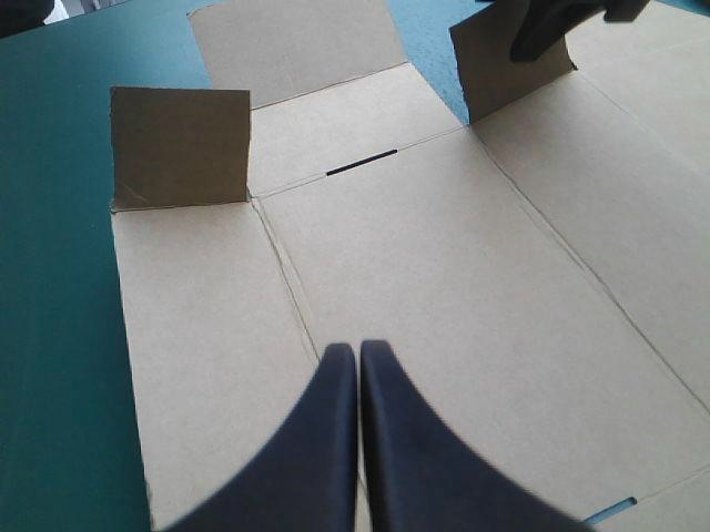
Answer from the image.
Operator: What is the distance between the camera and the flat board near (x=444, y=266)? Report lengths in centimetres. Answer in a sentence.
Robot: It's roughly 35.6 cm from the lens.
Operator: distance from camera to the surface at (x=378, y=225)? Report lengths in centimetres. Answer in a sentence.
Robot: It's 38.3 cm away.
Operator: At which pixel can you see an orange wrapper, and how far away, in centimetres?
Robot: No orange wrapper in view, so I can't say.
